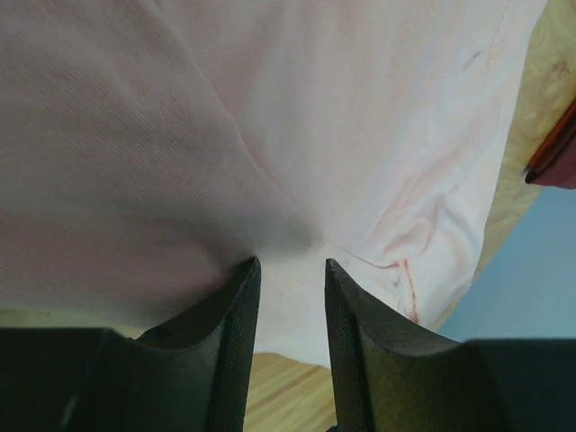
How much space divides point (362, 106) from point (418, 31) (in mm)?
34

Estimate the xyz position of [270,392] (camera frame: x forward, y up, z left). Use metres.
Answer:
(0.268, -0.134, 0.018)

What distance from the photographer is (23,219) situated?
0.078m

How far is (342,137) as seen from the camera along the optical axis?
13.9 centimetres

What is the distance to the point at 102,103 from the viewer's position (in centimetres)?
7.4

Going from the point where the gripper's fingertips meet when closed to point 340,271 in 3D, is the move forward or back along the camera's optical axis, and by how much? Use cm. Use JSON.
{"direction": "back", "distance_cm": 1.9}

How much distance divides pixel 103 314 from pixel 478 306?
79.2cm

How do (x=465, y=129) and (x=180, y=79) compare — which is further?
(x=465, y=129)

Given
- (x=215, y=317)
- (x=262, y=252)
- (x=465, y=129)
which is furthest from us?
(x=465, y=129)

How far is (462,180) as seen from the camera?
245mm

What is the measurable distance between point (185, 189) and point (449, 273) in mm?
395

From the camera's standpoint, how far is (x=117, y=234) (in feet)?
0.316

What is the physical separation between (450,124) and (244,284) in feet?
0.473

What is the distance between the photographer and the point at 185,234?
0.112 m

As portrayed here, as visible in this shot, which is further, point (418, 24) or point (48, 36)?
point (418, 24)

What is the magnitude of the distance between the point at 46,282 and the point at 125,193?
0.031 m

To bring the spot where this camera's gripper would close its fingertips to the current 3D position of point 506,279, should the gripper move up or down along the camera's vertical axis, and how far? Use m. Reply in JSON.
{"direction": "down", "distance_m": 0.100}

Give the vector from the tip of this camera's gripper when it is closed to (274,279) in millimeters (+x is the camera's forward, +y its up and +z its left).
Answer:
(16, -8, 8)

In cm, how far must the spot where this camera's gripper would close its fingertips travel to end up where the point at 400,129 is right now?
8.0

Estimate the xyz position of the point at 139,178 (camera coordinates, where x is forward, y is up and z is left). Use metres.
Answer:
(0.088, 0.010, 0.039)

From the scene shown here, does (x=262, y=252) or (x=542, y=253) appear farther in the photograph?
(x=542, y=253)

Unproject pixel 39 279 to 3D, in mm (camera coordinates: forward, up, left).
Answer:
(87, -15, 64)

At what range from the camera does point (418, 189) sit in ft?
0.677

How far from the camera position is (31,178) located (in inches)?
2.85

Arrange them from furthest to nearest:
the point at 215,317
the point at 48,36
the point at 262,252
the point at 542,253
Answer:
1. the point at 542,253
2. the point at 262,252
3. the point at 215,317
4. the point at 48,36

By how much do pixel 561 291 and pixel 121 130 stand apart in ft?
2.551

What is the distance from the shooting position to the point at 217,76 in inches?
3.54
